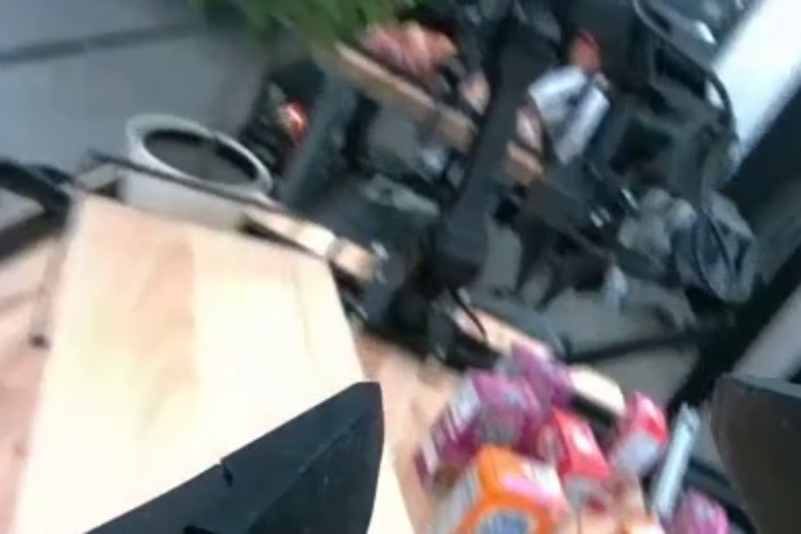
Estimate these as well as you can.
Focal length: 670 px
Along the approach axis only, how far from the fingertips to the orange box at (x=504, y=506)? Measure in metres. -> 0.333 m
From the gripper's perspective, how far above or below its aim is the orange box at (x=504, y=506)? Measure in metres. -> 0.276 m down
